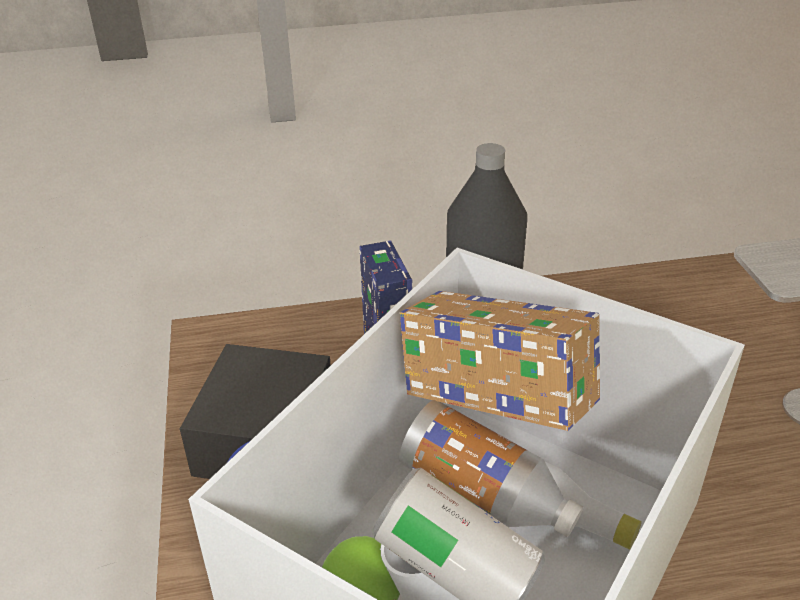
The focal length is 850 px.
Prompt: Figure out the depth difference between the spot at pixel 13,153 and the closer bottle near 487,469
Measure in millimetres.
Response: 2175

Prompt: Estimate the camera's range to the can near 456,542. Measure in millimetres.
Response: 630

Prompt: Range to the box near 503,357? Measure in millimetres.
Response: 736

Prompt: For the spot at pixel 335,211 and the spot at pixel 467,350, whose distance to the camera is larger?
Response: spot at pixel 335,211

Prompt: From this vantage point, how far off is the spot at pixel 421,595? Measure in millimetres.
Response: 699

